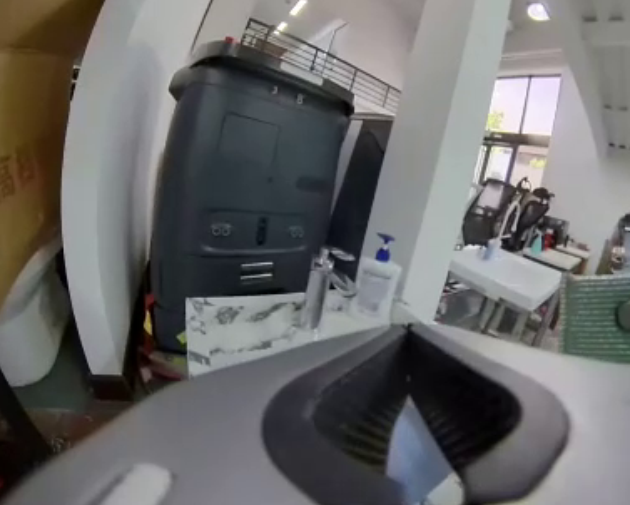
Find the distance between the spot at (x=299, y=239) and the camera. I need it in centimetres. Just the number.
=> 85
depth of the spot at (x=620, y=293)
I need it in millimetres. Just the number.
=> 107
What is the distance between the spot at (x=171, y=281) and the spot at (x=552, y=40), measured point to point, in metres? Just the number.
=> 6.36
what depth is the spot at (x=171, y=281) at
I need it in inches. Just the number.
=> 29
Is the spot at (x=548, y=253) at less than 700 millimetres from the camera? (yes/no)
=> No.
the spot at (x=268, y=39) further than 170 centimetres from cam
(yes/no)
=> Yes.
